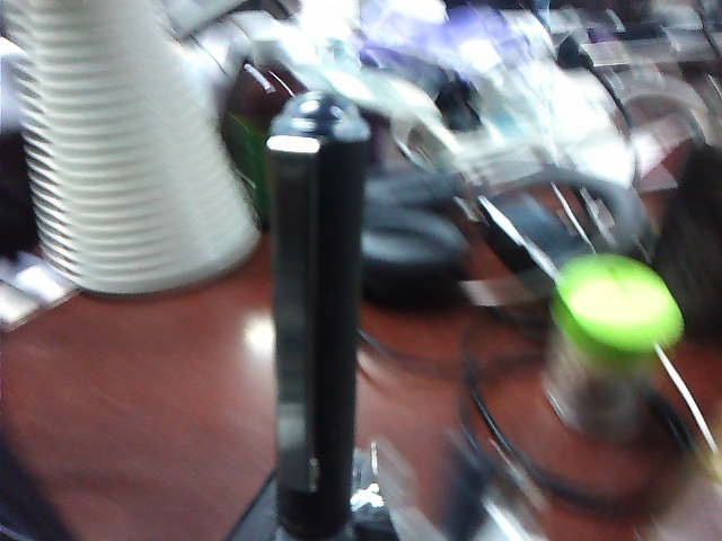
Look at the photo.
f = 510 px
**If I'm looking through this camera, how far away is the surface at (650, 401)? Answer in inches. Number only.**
11.4

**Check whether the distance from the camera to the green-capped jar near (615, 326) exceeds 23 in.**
nope

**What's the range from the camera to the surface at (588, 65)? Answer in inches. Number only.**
31.5

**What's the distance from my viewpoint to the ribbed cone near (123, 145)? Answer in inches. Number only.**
14.2

